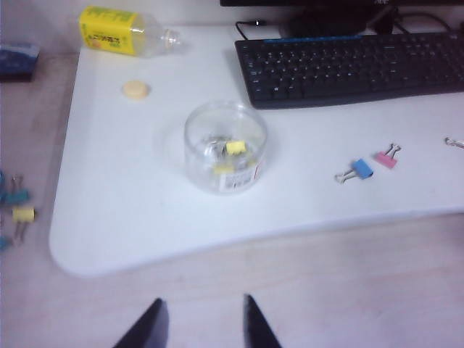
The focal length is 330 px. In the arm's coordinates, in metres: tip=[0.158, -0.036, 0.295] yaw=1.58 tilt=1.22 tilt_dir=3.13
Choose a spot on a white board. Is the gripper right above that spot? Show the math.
White board: at (146, 231)
Where the gripper would land: below the picture
Offset right in the picture ~ -0.077 m
Offset up in the picture ~ 0.154 m
Picture right, in the arm's axes = (cos(yaw), sin(yaw)) = (cos(1.58), sin(1.58)) = (-0.009, 1.000)
Picture up, in the arm's axes = (-sin(yaw), cos(yaw)) = (-1.000, -0.009)
Move = offset right * picture right + offset up * picture up = -0.077 * (-0.009, 1.000) + 0.154 * (-1.000, -0.009) = (-0.153, -0.078) m
New position = tip + move = (0.158, -0.036) + (-0.153, -0.078) = (0.005, -0.114) m
Distance to move = sqrt((-0.153)**2 + (-0.078)**2) = 0.172 m
Lined up (within 0.02 m)? 0.172 >= 0.02, so no
